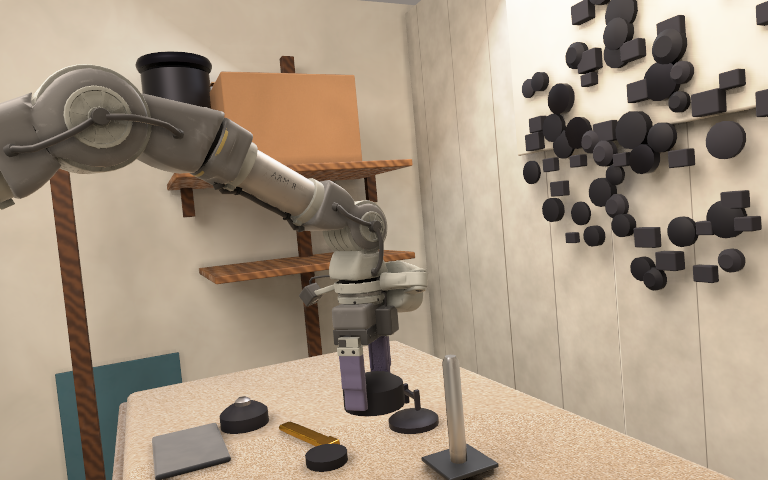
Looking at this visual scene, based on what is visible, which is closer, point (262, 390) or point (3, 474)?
point (262, 390)

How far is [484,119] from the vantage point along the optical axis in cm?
244.0

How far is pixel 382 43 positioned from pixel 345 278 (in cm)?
250.0

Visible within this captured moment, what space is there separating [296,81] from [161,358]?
4.574ft

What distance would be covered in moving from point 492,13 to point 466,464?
1960mm

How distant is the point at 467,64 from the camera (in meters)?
2.515

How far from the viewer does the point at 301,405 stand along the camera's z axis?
4.450 feet

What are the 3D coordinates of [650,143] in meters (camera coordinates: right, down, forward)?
(0.778, -0.282, 1.578)

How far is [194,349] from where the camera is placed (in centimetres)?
255.4

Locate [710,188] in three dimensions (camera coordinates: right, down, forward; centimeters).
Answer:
(91.9, -14.5, 152.2)

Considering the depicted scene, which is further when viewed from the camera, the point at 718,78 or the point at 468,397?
the point at 718,78

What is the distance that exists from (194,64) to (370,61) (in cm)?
99.7

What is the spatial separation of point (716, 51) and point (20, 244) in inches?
101.81

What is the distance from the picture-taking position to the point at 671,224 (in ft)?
5.071

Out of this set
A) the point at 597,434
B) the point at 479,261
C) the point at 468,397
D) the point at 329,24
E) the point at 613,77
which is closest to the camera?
the point at 597,434

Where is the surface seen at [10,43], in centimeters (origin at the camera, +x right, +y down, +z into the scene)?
(-154.8, -81.4, 224.1)

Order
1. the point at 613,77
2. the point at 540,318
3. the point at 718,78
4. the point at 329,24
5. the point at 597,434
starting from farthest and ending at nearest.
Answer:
the point at 329,24, the point at 540,318, the point at 613,77, the point at 718,78, the point at 597,434

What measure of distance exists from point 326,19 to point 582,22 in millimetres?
1462

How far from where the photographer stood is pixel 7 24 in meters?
2.236

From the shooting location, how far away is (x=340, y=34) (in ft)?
9.328

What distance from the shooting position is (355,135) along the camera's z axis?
227.3 centimetres

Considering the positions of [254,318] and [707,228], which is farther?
[254,318]

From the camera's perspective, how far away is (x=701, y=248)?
61.58 inches
